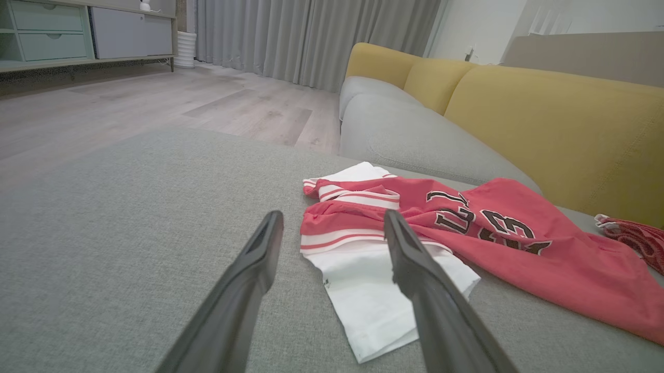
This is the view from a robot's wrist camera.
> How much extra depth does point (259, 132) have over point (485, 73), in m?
~0.3 metres.
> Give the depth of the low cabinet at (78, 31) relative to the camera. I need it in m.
~1.5 metres.
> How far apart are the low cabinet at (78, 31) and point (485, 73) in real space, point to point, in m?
~2.4 metres.
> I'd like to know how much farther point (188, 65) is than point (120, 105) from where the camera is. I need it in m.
~1.4 metres.
